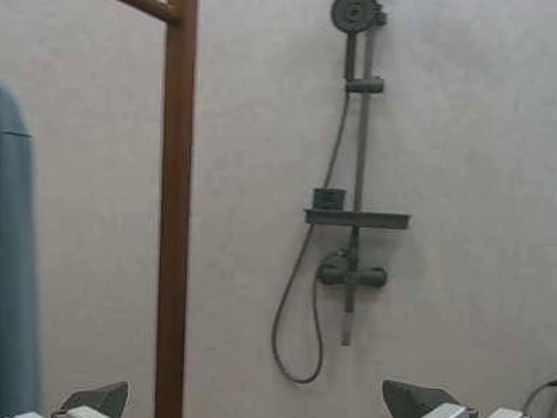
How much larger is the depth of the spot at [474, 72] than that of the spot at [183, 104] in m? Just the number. 0.75
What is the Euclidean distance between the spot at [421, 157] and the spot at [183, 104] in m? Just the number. 0.94
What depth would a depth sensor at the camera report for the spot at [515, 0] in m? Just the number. 1.60
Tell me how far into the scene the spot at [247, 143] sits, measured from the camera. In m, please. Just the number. 1.70
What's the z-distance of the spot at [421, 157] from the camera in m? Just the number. 1.63
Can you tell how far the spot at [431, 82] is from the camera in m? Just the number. 1.63
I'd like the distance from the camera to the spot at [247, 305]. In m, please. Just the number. 1.69
